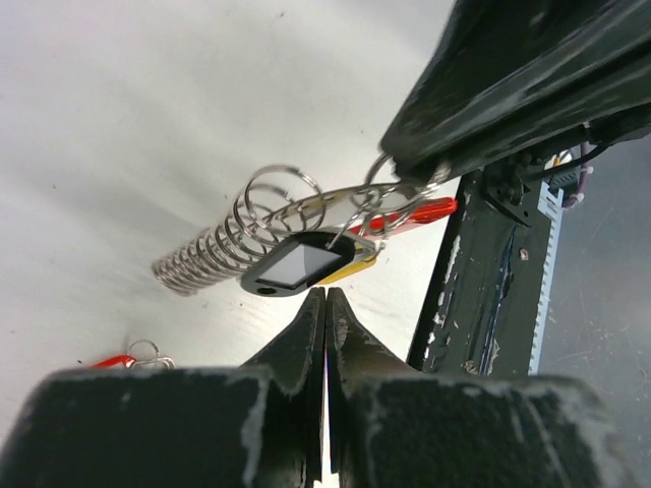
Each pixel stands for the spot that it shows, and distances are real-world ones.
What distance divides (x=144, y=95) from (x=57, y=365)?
0.527 ft

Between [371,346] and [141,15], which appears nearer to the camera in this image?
[371,346]

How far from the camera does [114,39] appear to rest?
9.47 inches

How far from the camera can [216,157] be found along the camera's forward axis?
0.257 metres

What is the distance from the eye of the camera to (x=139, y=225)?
226mm

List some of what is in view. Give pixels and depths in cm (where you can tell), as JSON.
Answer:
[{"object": "red-tagged key", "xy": [114, 360]}, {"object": "oblong black plastic tag", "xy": [294, 265], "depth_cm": 12.1}]

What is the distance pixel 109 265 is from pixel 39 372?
6.0 cm

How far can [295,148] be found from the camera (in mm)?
287

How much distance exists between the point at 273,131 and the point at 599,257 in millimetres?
395

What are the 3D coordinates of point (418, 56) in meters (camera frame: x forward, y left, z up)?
(0.373, -0.082, 0.177)

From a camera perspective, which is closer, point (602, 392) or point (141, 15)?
point (141, 15)

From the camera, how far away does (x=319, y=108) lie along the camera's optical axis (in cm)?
30.5

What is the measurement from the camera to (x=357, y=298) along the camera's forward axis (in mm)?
287

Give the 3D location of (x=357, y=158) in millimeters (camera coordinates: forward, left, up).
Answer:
(313, -20, 67)

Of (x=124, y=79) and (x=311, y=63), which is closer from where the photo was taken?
(x=124, y=79)

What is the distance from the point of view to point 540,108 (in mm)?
79

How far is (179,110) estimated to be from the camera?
25.1 centimetres

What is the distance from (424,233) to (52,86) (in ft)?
0.888
